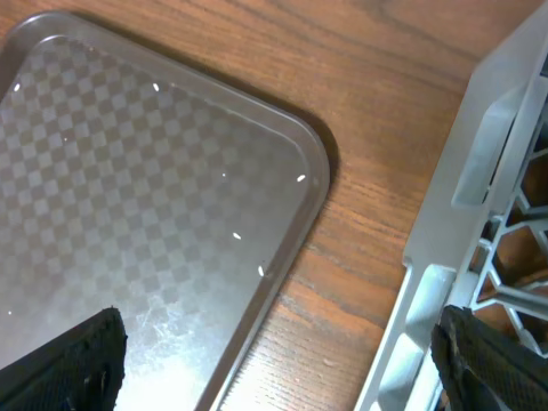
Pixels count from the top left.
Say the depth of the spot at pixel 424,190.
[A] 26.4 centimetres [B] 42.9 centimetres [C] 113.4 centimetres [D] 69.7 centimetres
[A]
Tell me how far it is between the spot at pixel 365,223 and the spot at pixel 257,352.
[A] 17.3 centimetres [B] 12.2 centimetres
[B]
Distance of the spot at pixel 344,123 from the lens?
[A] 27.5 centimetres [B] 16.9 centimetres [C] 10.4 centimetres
[A]
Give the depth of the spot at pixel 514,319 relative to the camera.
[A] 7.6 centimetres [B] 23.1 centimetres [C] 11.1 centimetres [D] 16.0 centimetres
[B]
